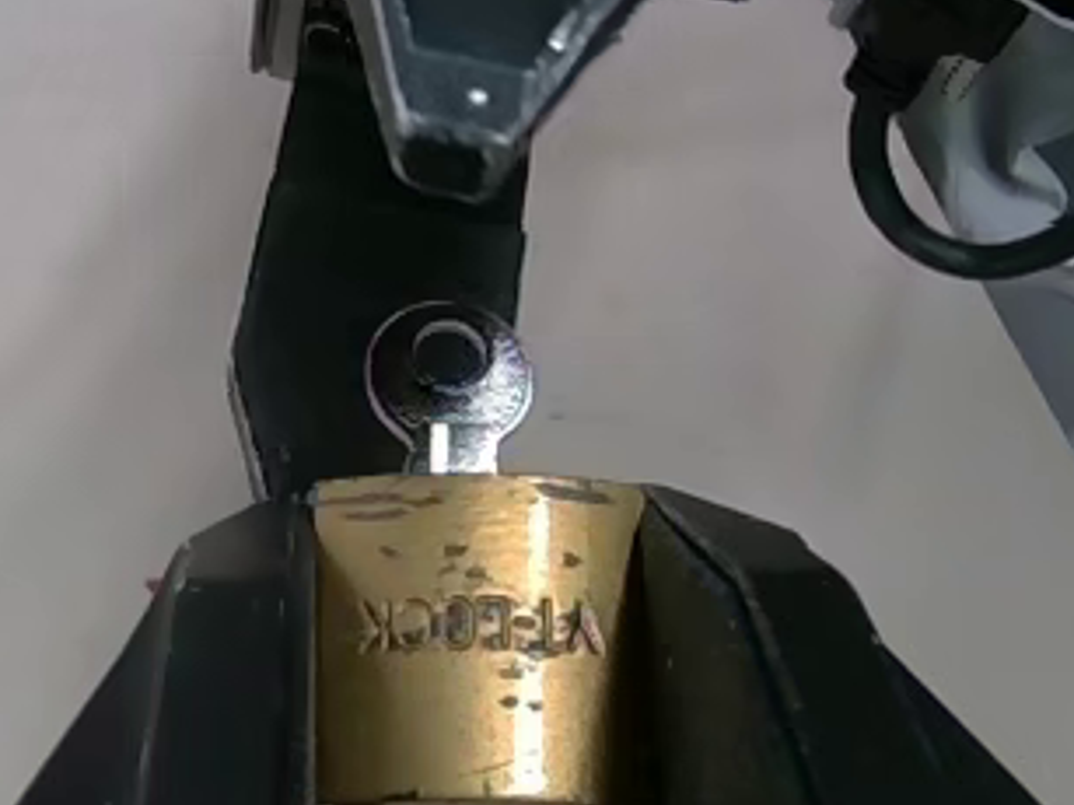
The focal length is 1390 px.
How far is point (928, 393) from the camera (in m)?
0.259
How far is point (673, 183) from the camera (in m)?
0.287
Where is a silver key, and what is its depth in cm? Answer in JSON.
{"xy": [449, 376], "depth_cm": 11.3}
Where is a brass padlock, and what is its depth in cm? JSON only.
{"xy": [484, 638], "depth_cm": 9.1}
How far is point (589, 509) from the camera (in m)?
0.096
